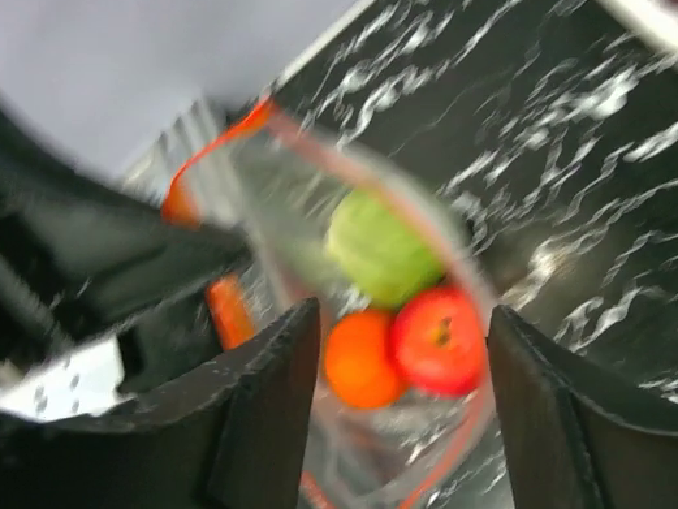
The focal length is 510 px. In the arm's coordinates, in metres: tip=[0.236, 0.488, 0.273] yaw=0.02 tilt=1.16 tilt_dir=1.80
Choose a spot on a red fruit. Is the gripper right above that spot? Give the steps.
Red fruit: at (439, 344)
Where the gripper would land: (557, 346)
Error right in the picture ≈ -0.066 m
Error up in the picture ≈ 0.000 m
Picture right, in the arm's axes = (cos(yaw), sin(yaw)) = (cos(0.02), sin(0.02)) = (1.000, 0.020)
Picture up, in the arm's axes = (-sin(yaw), cos(yaw)) = (-0.020, 1.000)
Move = error right × picture right + error up × picture up = -0.066 × (1.000, 0.020) + 0.000 × (-0.020, 1.000) = (-0.066, -0.001) m
Target = tip + move = (0.236, 0.488) + (-0.066, -0.001) = (0.170, 0.487) m
Distance to move = √((-0.066)² + (-0.001)²) = 0.066 m
Lined up (within 0.02 m)? 0.066 ≥ 0.02, so no
